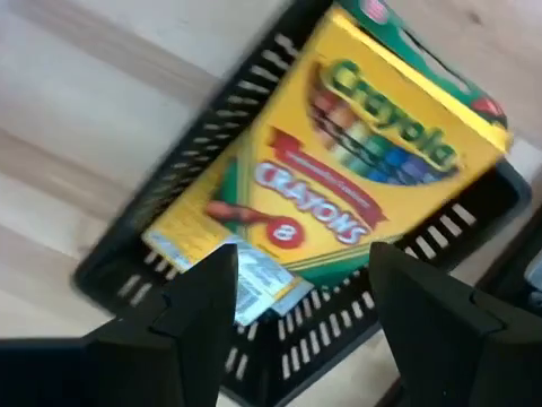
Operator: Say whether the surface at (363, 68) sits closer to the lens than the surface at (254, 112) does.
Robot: Yes
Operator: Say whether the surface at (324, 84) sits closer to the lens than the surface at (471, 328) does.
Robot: No
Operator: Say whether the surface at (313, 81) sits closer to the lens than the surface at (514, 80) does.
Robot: Yes
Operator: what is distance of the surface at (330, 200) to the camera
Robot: 0.142 m, roughly.
